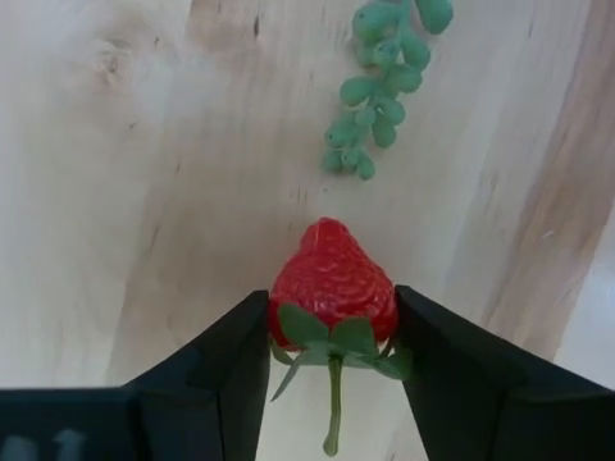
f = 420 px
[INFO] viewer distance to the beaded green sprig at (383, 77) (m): 0.105
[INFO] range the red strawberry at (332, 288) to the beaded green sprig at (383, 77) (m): 0.055
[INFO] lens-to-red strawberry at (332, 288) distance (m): 0.092
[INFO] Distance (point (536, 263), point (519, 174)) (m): 0.027
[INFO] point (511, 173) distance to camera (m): 0.121
